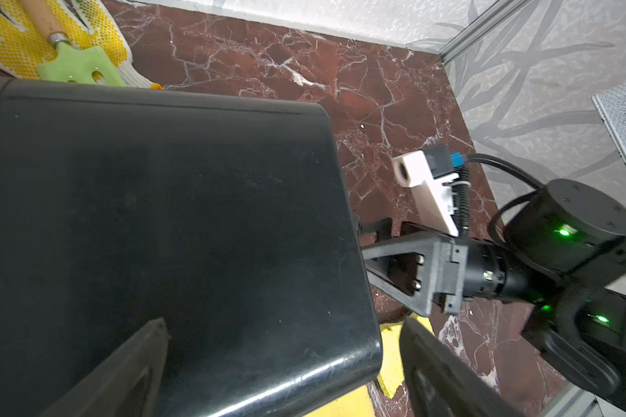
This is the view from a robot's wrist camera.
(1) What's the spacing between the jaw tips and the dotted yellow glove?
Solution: 15.8 inches
